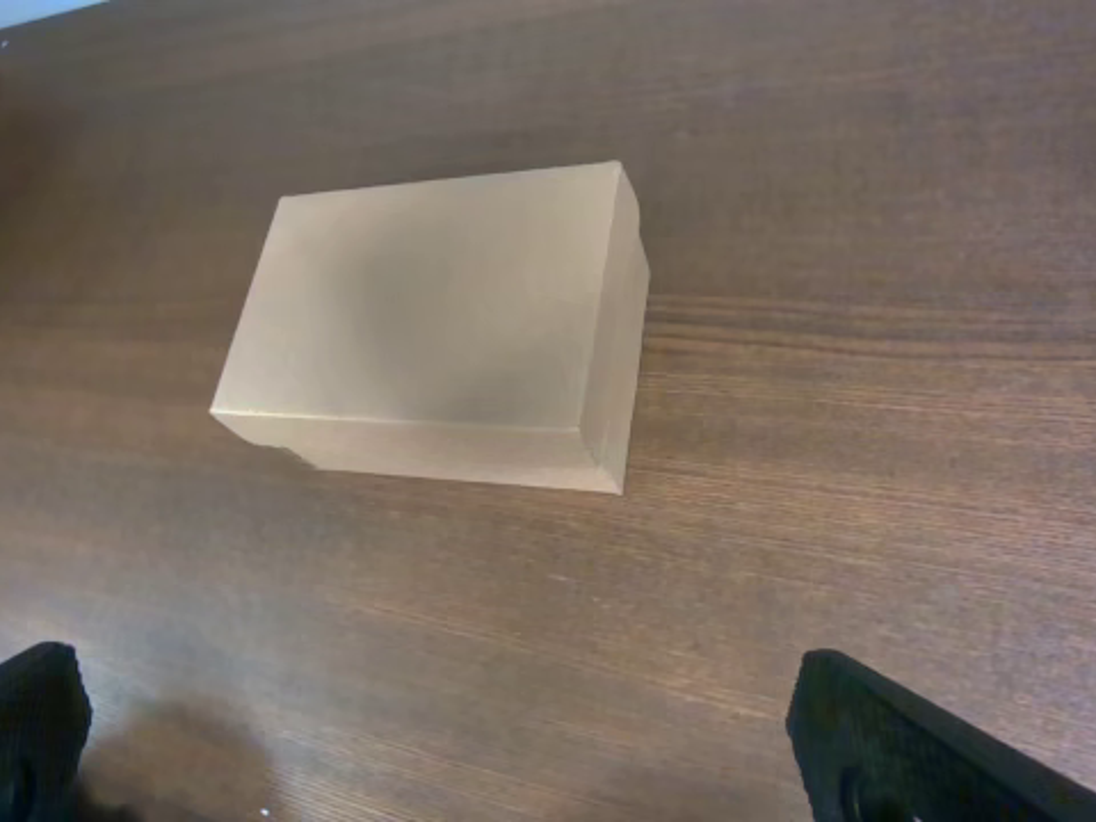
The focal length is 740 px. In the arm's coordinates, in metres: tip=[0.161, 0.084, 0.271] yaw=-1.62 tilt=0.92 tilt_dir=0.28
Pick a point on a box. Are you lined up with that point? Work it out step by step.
Box: at (434, 361)
Going straight down, the gripper lands at: (683, 725)
Offset right in the image ≈ -0.082 m
Offset up in the image ≈ 0.152 m
Image right, in the arm's axes = (cos(yaw), sin(yaw)) = (cos(-1.62), sin(-1.62)) = (-0.049, -0.999)
Image up, in the arm's axes = (-sin(yaw), cos(yaw)) = (0.999, -0.049)
Move = offset right * image right + offset up * image up = -0.082 * (-0.049, -0.999) + 0.152 * (0.999, -0.049) = (0.156, 0.074) m
New position = tip + move = (0.161, 0.084) + (0.156, 0.074) = (0.317, 0.158) m
Length of the move = sqrt(0.156^2 + 0.074^2) = 0.173 m
Lined up (within 0.02 m)? 0.173 >= 0.02, so no
